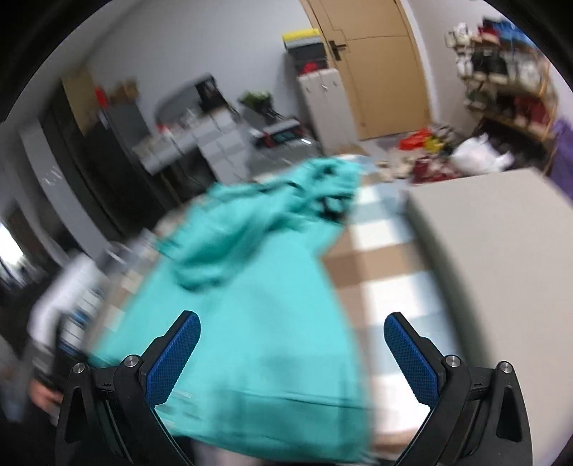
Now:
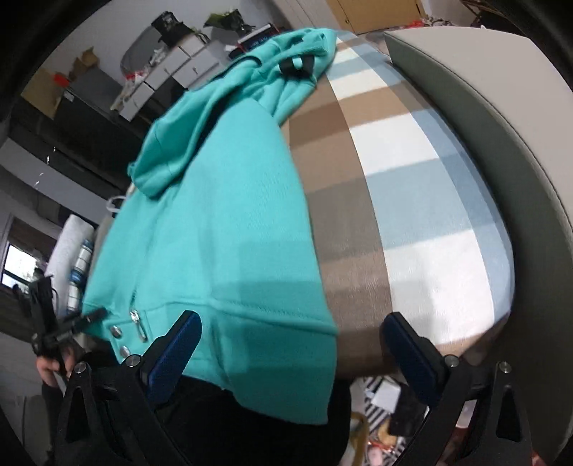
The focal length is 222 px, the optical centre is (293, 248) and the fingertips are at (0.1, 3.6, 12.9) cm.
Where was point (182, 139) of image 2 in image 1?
[226, 247]
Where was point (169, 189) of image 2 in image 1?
[210, 289]
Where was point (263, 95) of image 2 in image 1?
[303, 230]
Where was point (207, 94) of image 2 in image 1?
[254, 210]
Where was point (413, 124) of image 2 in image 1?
[415, 285]
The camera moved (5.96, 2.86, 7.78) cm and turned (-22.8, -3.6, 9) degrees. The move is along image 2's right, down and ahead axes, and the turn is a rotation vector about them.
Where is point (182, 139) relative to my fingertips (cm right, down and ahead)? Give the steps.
Same point in image 1: (226, 247)
Lens distortion: too large to triangulate
Estimated depth ~ 24.1 cm
Right of the camera ~ -14.6 cm
Down from the camera ~ -14.3 cm
From the fingertips = (right, down, depth) - fingertips = (-14.6, -14.3, 24.1) - (0.1, 3.6, 12.9) = (-14.7, -17.9, 11.2) cm
Is that point where the fingertips would close? no
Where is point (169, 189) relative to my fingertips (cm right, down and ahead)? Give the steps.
Same point in image 1: (210, 289)
Lens distortion: too large to triangulate
Estimated depth ~ 26.2 cm
Right of the camera ~ -16.9 cm
Down from the camera ~ -8.0 cm
From the fingertips = (right, down, depth) - fingertips = (-16.9, -8.0, 26.2) - (0.1, 3.6, 12.9) = (-17.0, -11.6, 13.3) cm
Is that point where the fingertips would close? no
